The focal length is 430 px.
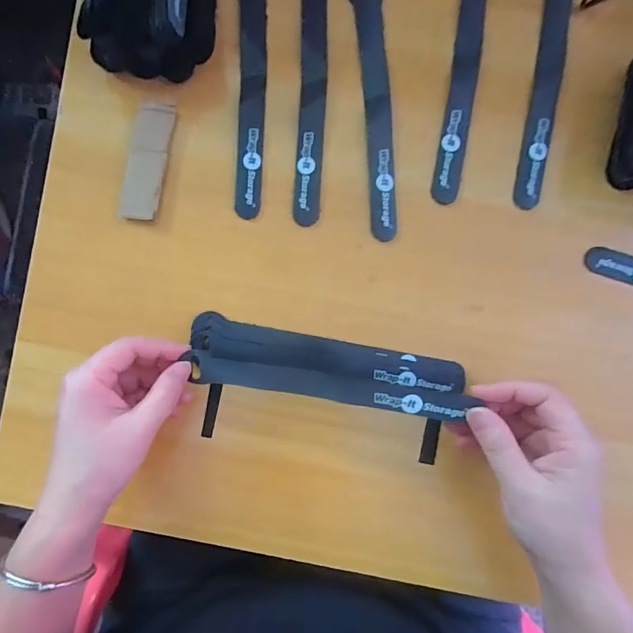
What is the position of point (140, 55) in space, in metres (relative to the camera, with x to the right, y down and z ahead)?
(-0.129, -0.185, 0.318)

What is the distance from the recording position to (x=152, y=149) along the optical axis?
32.9 cm

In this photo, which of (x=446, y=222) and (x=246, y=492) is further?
(x=446, y=222)

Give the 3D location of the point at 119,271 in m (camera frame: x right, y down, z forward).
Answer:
(-0.153, -0.033, 0.320)

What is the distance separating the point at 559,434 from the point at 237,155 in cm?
28.7

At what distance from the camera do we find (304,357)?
31.0 centimetres

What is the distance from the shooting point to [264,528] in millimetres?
294

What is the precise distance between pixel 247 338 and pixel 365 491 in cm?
14.4

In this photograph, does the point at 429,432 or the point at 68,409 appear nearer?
the point at 68,409

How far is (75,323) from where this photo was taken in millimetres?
308

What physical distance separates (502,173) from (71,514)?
37.7cm

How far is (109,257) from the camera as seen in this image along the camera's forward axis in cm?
31.9

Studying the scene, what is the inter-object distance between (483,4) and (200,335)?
33.8 centimetres

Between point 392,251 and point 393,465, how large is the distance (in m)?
0.16

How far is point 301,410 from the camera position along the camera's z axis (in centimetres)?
32.2

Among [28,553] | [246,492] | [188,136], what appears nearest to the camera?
[28,553]

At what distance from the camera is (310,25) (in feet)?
1.19

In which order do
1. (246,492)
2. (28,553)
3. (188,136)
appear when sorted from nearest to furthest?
(28,553) < (246,492) < (188,136)

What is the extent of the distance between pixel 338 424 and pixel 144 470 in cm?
14.7

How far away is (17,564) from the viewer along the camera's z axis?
21.0cm

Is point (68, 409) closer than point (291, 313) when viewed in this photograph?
Yes

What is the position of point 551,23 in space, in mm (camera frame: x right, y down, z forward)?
(180, -224, 385)

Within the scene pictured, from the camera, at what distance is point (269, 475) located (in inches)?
12.10
